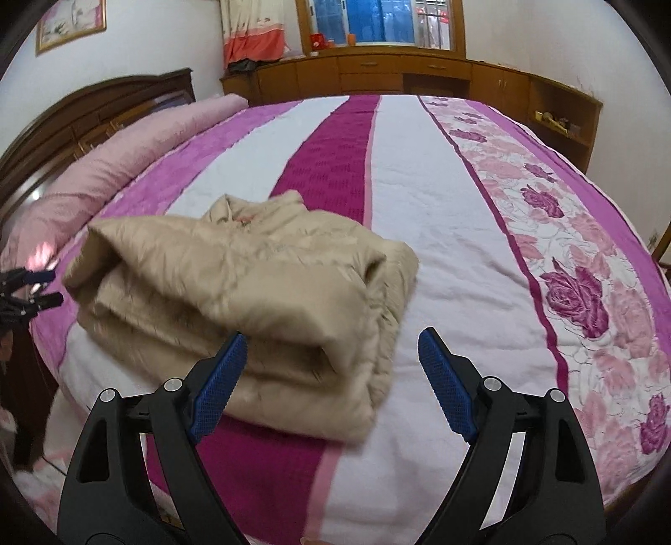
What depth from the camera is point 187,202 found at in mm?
510

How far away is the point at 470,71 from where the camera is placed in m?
1.381

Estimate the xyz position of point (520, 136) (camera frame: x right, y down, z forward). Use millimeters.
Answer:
(667, -462, 627)

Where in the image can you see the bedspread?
(440,252)

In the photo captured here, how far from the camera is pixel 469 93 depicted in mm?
1530

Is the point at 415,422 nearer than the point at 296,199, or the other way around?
the point at 415,422

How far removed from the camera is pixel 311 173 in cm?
49.6

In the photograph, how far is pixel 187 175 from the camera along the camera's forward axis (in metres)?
0.640

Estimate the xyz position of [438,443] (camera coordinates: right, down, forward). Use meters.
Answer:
(0.082, 0.136, 0.150)

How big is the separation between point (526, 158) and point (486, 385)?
692 mm

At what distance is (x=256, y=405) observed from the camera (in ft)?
0.497

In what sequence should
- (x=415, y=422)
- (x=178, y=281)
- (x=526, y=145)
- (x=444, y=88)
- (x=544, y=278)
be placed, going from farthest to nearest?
1. (x=444, y=88)
2. (x=526, y=145)
3. (x=544, y=278)
4. (x=415, y=422)
5. (x=178, y=281)

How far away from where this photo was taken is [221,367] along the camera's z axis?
3.34 inches

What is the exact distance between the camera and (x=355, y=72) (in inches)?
64.97

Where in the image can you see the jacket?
(252, 289)

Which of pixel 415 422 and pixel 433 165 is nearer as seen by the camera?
pixel 415 422

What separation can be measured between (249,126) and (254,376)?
3.644 feet

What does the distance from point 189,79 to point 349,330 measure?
229.9 cm

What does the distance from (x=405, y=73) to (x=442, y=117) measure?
4.473ft
